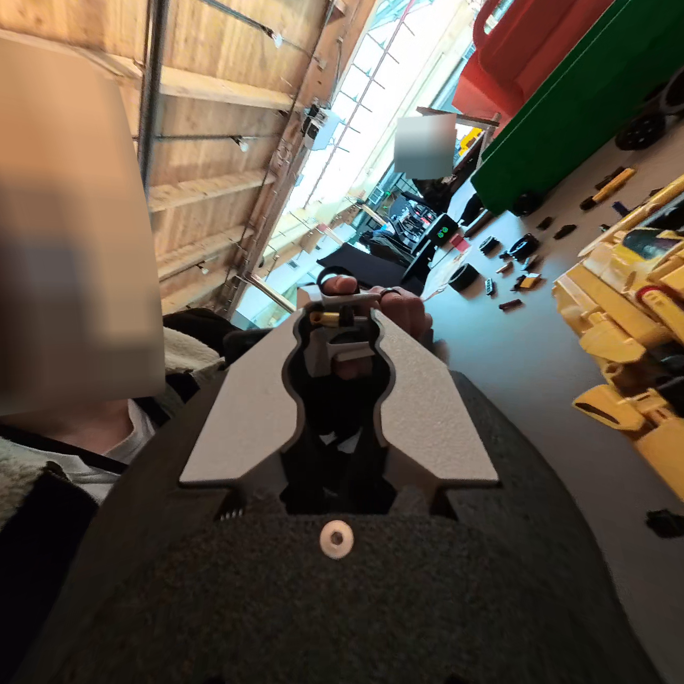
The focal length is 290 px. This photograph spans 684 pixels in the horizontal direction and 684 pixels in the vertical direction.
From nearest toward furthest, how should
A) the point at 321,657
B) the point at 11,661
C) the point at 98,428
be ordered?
the point at 321,657 → the point at 11,661 → the point at 98,428

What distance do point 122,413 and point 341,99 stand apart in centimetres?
634.8

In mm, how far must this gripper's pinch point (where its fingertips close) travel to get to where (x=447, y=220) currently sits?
817

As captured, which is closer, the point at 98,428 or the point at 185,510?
the point at 185,510

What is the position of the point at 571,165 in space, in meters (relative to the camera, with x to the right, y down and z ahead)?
(0.319, -0.245, 0.398)

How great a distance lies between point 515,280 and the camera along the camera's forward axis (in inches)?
13.09

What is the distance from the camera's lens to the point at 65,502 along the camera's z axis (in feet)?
0.739

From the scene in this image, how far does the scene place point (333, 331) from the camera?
0.560 feet

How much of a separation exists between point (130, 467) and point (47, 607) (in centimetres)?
25.0

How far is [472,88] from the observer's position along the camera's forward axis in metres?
0.852

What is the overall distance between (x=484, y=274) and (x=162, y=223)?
4.723 meters

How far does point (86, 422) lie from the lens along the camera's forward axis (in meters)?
0.287

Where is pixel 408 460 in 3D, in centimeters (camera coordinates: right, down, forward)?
(1.5, 2.8, 6.7)

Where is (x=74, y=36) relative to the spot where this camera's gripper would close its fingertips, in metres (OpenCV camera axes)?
(-1.924, -2.186, 1.914)

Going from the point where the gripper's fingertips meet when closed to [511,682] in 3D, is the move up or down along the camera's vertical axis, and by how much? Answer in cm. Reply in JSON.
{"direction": "down", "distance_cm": 5.8}

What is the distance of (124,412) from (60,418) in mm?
53

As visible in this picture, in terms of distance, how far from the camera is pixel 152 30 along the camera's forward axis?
80.19 inches

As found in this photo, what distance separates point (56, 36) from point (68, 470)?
3.329 metres

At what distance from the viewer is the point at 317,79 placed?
4.192 meters

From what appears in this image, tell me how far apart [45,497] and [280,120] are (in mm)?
5755

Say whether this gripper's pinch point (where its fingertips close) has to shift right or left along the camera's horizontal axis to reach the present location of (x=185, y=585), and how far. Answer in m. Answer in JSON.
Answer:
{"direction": "left", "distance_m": 0.023}

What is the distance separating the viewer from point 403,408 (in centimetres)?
8.0

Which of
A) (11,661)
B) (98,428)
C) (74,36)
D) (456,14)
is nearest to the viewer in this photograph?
(11,661)

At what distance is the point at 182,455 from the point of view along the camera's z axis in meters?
0.068

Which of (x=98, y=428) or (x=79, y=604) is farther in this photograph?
(x=98, y=428)

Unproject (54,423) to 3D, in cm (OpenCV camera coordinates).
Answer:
(-27.0, 7.7, 26.9)

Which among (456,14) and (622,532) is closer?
(622,532)
